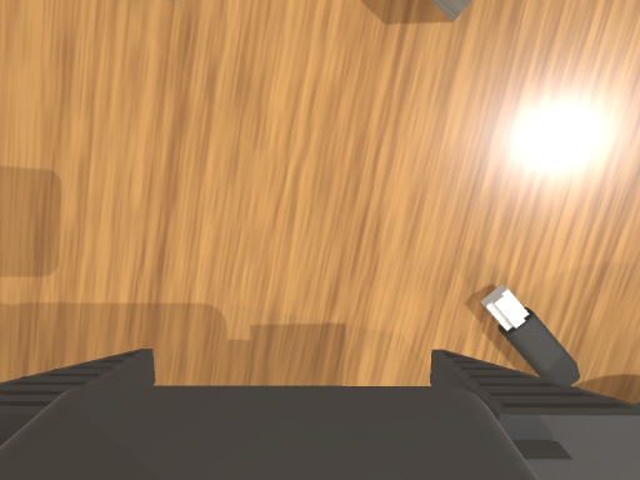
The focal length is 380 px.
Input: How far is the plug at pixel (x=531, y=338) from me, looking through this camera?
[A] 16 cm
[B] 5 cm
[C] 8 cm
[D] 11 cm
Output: A
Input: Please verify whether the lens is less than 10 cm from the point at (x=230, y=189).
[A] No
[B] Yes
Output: A
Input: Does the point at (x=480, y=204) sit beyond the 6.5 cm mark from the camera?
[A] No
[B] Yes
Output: B
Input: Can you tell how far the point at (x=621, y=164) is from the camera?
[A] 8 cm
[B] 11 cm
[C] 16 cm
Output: C
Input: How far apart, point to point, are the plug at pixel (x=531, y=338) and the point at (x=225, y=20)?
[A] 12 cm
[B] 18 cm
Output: B
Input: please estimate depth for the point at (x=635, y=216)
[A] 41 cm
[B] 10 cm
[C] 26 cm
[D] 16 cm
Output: D
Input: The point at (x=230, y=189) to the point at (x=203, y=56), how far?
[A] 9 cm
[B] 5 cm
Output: B
